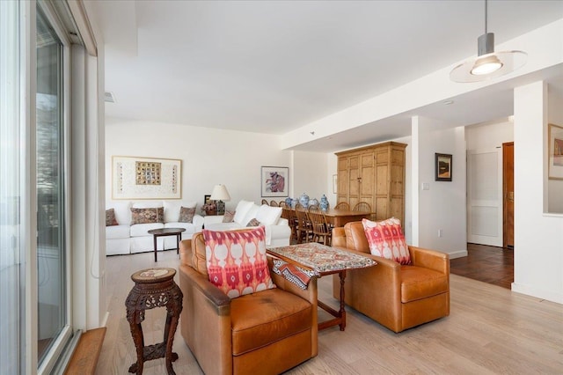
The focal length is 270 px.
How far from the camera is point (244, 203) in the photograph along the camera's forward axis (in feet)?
18.2

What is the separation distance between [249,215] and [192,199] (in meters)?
1.90

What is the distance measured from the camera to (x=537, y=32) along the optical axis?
8.22 feet

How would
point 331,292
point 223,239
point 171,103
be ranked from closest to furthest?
point 223,239
point 331,292
point 171,103

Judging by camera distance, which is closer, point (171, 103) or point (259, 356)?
point (259, 356)

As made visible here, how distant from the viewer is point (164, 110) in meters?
5.02

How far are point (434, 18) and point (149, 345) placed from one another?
342cm

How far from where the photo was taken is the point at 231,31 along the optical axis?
2.54 metres

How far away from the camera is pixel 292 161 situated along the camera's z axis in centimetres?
735

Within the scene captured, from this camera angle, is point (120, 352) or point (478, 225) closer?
point (120, 352)

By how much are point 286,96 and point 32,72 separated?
11.5ft

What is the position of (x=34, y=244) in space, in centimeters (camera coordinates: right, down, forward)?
(-95, 22, 104)

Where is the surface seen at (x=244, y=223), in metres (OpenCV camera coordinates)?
(-0.69, 0.65, 4.99)

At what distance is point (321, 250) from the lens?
91.4 inches

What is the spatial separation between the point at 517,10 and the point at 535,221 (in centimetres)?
207

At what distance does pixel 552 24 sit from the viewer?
7.93 feet

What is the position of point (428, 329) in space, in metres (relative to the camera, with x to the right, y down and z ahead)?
(1.21, 1.17, 2.23)

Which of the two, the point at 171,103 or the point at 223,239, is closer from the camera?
the point at 223,239

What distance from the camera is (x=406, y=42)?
2705mm

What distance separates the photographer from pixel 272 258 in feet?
7.04

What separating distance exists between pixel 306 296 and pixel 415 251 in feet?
4.67

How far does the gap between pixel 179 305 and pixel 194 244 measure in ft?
1.40

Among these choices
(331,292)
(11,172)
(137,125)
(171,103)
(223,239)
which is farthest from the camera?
(137,125)
